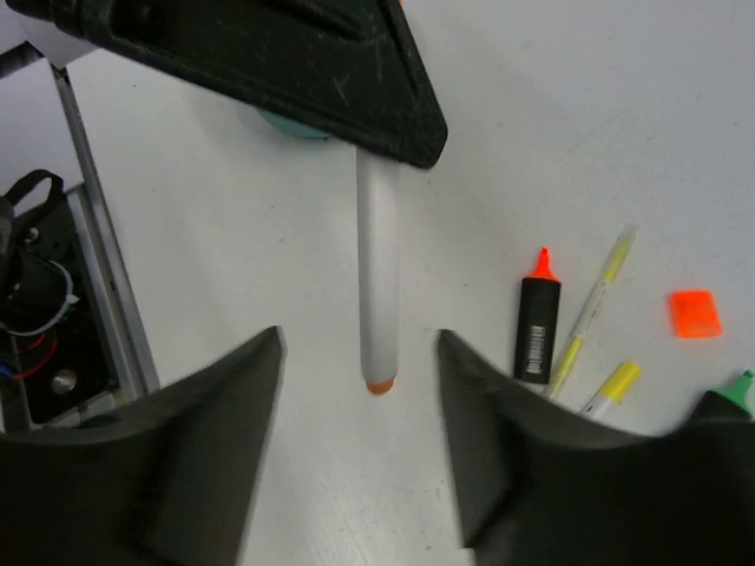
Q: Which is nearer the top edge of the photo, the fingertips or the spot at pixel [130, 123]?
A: the spot at pixel [130, 123]
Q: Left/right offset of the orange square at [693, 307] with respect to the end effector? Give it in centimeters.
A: right by 22.1 cm
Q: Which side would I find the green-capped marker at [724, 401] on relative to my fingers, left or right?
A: right
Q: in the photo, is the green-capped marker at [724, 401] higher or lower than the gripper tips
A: lower
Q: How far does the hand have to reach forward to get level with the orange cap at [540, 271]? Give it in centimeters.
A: 14.2 cm
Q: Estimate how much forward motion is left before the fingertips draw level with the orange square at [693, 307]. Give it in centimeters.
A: 10.8 cm
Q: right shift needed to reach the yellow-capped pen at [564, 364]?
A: yes
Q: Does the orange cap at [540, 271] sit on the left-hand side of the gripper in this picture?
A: no
